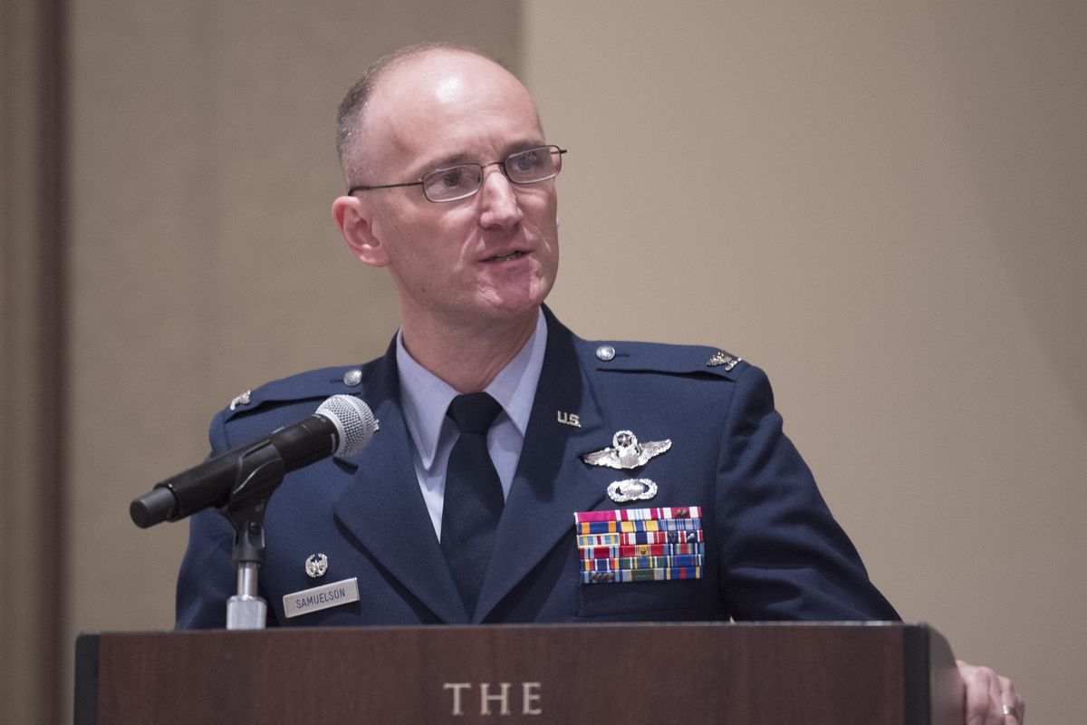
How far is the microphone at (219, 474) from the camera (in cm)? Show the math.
Edges: (139, 527), (372, 409)
True span across the line of sight ~ 20.5 cm
Span in the image = sqrt((372 - 139)**2 + (527 - 409)**2) = 261 px
Focal length ~ 7490 px
Depth = focal length * true span / span in the image = 7490 * 20.5 / 261 = 588.3 cm
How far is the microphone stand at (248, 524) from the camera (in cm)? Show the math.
Edges: (260, 446), (237, 629)
True span across the line of sight ~ 14.4 cm
Span in the image = sqrt((260 - 237)**2 + (629 - 446)**2) = 184 px
Depth = focal length * true span / span in the image = 7490 * 14.4 / 184 = 586.2 cm
